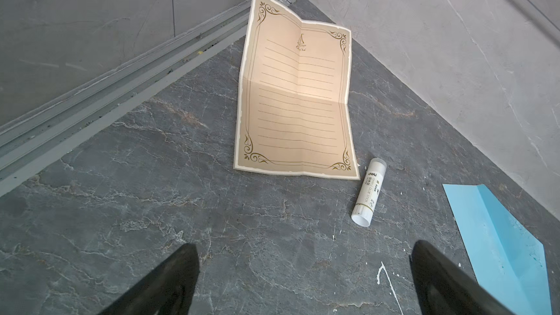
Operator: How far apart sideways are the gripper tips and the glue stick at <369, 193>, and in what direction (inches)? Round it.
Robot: Right 4 in.
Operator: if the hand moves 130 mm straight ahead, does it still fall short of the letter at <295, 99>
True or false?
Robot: True.
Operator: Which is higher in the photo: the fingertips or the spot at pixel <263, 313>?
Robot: The fingertips.
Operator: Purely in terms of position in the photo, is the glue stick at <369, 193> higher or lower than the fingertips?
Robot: Higher.
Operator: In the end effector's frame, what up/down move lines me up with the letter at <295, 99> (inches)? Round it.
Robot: Down 1 in.
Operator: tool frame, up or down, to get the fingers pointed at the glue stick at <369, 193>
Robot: Down.
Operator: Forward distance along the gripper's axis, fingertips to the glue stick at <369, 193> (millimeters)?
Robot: About 169 mm.
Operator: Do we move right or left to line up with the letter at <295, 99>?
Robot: Left.
